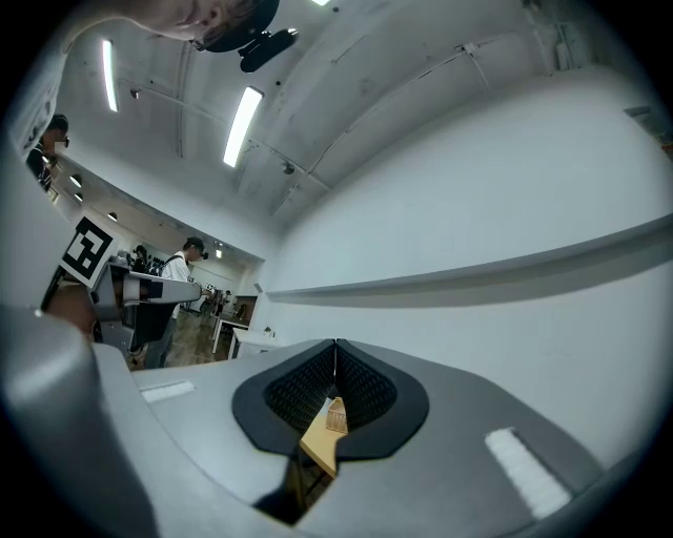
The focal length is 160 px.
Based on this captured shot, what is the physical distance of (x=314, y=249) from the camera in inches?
72.47

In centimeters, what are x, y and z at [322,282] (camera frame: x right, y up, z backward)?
(-14.5, -17.0, -144.8)

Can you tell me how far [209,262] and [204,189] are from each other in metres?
4.643

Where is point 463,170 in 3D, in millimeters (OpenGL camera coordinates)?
(786, 585, -755)

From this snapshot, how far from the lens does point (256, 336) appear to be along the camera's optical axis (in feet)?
6.163

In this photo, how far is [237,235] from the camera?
8.881ft

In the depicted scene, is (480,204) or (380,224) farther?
(380,224)

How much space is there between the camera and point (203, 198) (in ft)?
7.770

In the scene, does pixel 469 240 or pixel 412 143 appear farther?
pixel 412 143

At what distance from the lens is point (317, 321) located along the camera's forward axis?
154.2 centimetres

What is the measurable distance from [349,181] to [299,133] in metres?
0.943

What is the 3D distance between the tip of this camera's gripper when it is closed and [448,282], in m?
0.923

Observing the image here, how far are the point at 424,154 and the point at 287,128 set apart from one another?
5.662ft

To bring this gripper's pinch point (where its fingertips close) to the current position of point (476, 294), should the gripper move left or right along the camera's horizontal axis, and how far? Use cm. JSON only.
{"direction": "right", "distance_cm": 71.0}

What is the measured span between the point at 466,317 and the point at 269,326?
2.616 metres

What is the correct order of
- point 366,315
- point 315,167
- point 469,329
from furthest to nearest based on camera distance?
1. point 315,167
2. point 366,315
3. point 469,329

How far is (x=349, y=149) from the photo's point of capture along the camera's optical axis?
65.23 inches

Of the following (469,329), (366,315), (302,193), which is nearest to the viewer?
(469,329)

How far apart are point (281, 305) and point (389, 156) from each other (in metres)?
2.468

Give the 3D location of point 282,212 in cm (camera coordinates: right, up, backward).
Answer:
(-113.3, 103.9, -304.2)

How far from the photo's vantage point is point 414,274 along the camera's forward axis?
796 mm

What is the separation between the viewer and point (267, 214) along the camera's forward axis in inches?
125.72

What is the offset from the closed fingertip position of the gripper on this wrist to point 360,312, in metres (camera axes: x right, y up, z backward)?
(0.178, -0.327, -1.083)

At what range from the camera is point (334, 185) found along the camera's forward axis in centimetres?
221.0

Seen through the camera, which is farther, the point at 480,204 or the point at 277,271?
the point at 277,271

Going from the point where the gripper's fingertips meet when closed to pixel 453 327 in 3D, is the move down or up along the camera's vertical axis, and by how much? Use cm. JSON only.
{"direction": "down", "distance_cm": 27.4}

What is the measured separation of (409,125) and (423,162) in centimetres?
65.4
